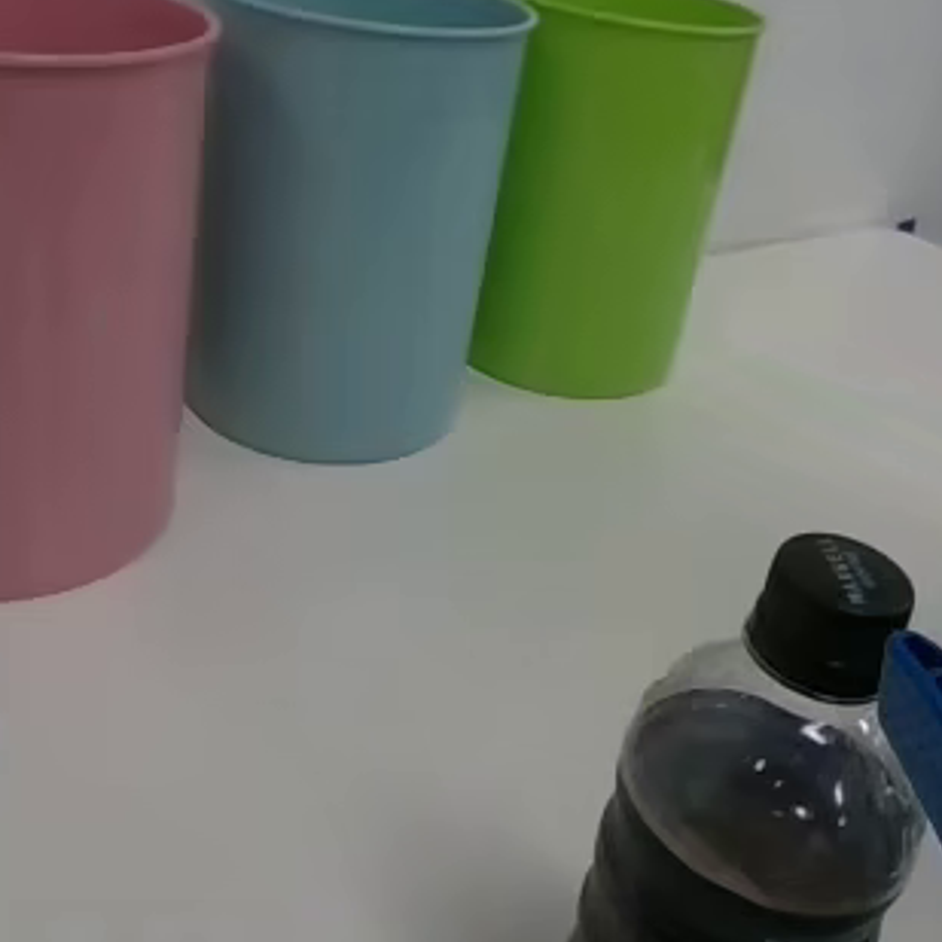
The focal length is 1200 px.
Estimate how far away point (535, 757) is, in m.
0.44
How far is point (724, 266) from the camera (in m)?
0.94
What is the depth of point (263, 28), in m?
0.52
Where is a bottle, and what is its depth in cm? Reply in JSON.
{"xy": [739, 913], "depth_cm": 25.3}
